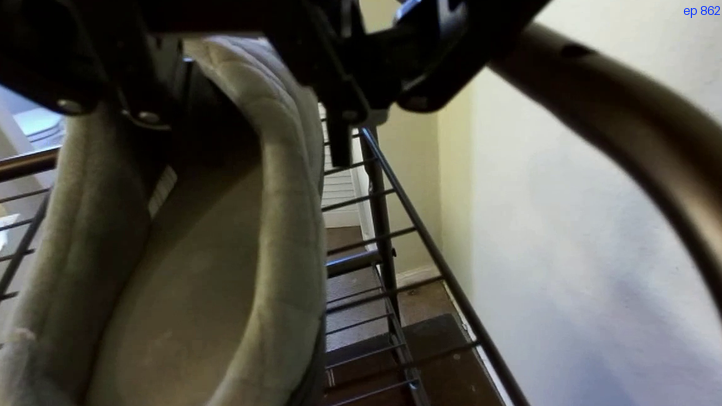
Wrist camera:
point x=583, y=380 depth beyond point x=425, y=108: 66 cm
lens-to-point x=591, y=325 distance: 71 cm
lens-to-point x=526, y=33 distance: 10 cm
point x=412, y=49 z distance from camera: 11 cm
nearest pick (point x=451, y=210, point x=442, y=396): point x=442, y=396
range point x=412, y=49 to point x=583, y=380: 83 cm
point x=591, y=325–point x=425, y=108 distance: 72 cm
